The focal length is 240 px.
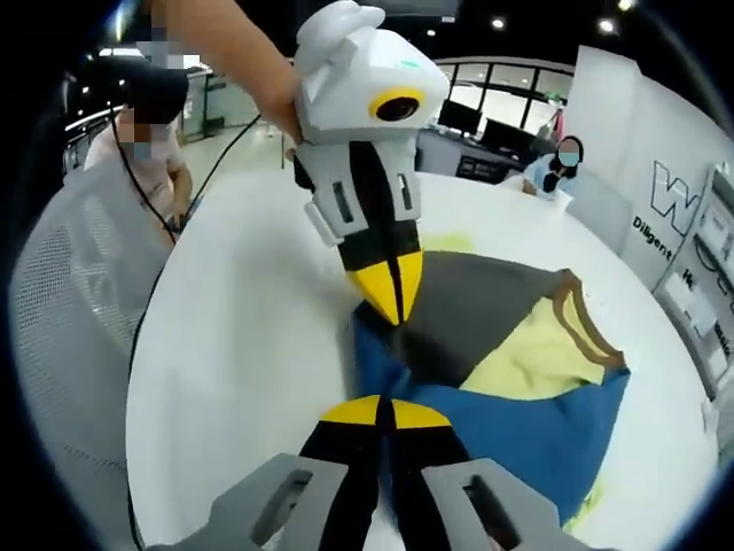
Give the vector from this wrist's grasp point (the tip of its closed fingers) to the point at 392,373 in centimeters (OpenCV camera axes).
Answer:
(-0.4, -0.3, 1.1)

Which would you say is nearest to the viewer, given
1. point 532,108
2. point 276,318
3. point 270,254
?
point 276,318

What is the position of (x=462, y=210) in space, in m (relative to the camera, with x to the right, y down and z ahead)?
(0.155, -0.144, 0.425)

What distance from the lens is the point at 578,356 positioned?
19.4cm

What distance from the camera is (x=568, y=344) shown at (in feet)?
0.672

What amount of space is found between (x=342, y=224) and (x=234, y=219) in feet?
0.772

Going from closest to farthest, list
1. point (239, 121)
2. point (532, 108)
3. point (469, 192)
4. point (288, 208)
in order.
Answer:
point (288, 208), point (469, 192), point (532, 108), point (239, 121)

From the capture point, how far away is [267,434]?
11.7cm

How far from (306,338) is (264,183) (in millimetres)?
356

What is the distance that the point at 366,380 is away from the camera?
0.141m

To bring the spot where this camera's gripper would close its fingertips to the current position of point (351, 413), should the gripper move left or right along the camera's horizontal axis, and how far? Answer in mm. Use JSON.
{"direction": "left", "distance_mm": 23}

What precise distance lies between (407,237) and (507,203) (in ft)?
1.752

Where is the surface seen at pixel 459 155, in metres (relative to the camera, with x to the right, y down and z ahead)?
(0.669, -1.120, 1.781)

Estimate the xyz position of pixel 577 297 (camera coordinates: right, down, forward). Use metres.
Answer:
(0.260, 0.015, 0.243)

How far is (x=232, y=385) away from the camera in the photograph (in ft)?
0.439

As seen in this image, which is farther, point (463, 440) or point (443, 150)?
point (443, 150)

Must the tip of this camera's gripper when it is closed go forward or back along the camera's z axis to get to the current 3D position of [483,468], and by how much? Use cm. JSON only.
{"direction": "back", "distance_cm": 7.7}

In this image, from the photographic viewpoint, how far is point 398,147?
0.149 metres

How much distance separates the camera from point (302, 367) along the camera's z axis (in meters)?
0.157

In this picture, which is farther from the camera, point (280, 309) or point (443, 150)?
point (443, 150)

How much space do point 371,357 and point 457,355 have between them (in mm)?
63

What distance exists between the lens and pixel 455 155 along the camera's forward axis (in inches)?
71.47

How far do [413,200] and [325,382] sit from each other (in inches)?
5.45

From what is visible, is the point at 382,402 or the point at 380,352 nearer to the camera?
the point at 382,402

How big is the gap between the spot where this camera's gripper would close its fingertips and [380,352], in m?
0.032

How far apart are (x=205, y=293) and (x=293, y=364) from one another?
11.7 centimetres

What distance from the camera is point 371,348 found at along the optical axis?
15.8 centimetres
